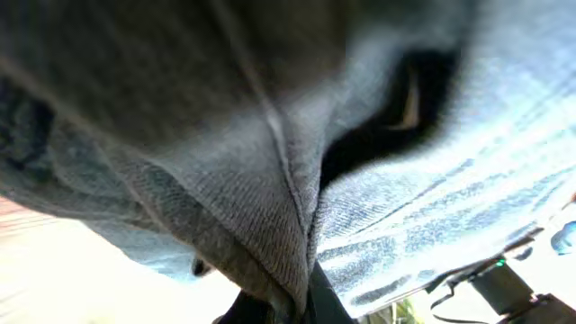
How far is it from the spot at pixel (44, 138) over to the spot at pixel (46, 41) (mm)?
That's roughly 31 millimeters.

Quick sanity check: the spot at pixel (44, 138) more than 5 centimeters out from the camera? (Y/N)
Y

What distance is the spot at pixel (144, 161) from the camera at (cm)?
About 8.8 centimeters from the camera.

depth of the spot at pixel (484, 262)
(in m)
Approximately 0.423 meters.

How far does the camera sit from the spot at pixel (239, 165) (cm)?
About 9.3 centimeters from the camera.

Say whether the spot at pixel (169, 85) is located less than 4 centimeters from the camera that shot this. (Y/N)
N

